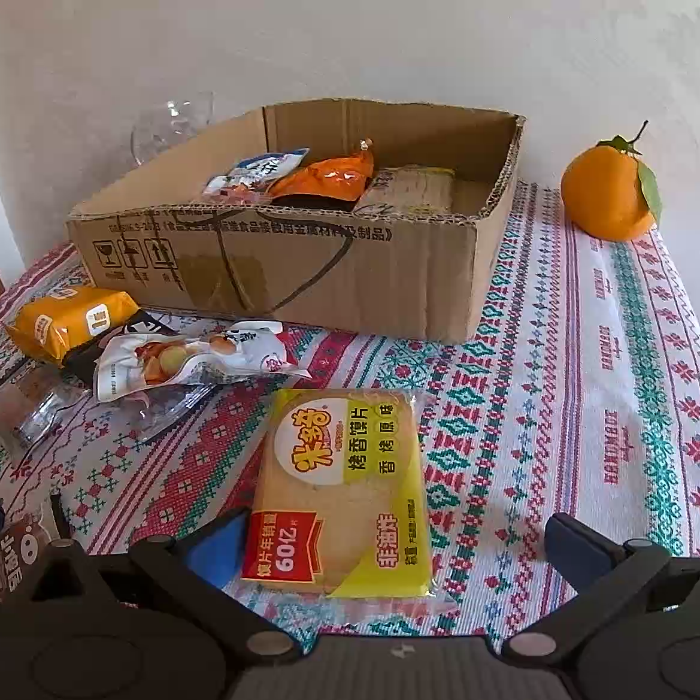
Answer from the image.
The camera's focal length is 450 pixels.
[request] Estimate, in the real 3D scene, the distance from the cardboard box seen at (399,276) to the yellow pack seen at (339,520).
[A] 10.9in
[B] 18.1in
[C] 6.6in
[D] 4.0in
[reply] D
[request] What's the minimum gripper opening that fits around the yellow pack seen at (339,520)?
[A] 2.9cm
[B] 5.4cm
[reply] B
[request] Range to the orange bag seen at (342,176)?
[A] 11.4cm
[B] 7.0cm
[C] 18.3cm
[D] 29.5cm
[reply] D
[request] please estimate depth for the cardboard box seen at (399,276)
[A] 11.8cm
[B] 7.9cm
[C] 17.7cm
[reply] C
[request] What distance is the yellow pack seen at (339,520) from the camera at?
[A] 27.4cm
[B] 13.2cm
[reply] B
